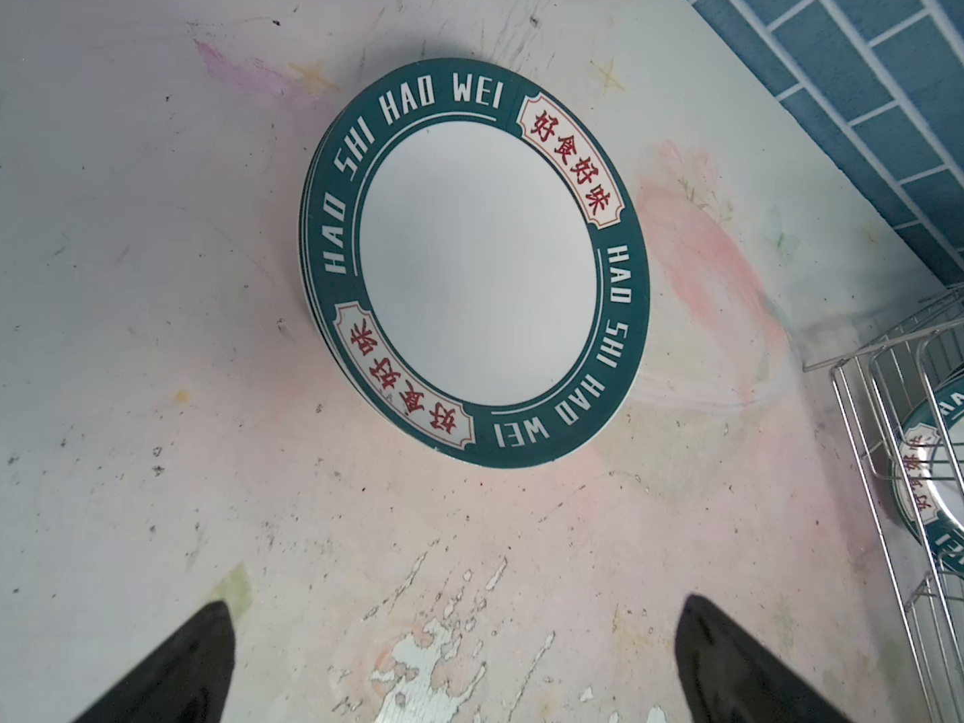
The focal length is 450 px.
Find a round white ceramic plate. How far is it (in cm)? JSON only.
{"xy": [476, 267], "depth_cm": 23.6}
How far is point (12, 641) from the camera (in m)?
0.15
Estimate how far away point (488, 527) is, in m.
0.23
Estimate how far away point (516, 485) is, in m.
0.24
